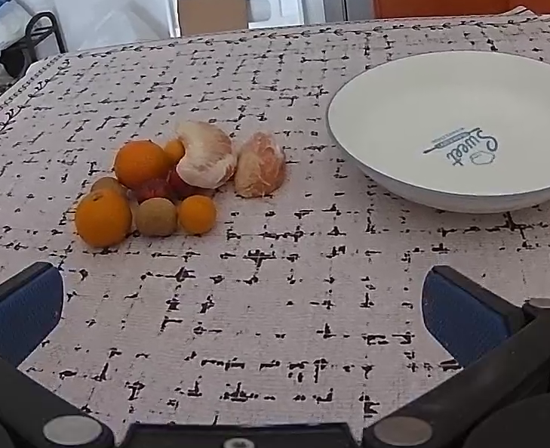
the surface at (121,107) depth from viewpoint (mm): 528
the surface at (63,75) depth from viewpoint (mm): 630
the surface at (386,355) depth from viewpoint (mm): 269
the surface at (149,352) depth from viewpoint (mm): 287
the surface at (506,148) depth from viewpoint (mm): 383
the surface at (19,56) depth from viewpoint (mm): 1891
